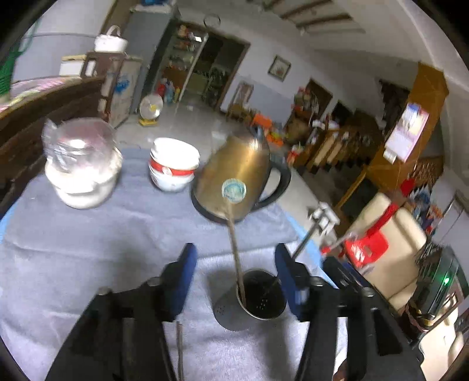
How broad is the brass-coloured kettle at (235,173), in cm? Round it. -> around 22 centimeters
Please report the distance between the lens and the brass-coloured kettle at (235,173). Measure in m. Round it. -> around 0.38 meters
